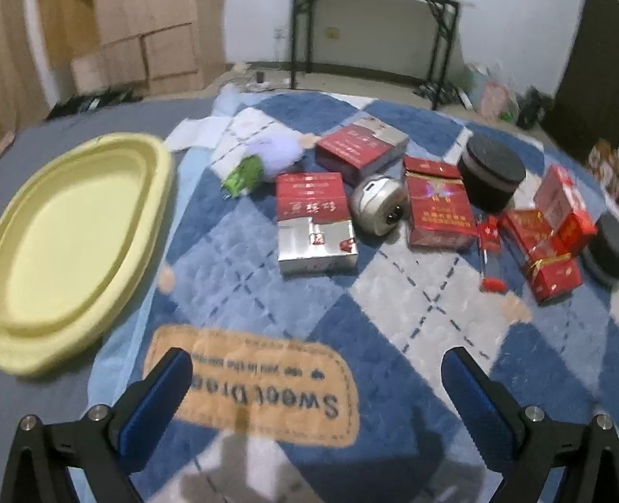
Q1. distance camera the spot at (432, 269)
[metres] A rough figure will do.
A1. 0.22 m

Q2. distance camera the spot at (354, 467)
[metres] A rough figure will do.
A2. 0.14 m

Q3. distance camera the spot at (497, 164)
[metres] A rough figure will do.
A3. 0.23 m

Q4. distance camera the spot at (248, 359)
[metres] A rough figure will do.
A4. 0.18 m

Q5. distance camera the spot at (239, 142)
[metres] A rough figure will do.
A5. 0.31 m

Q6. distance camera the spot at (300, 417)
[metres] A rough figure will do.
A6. 0.16 m

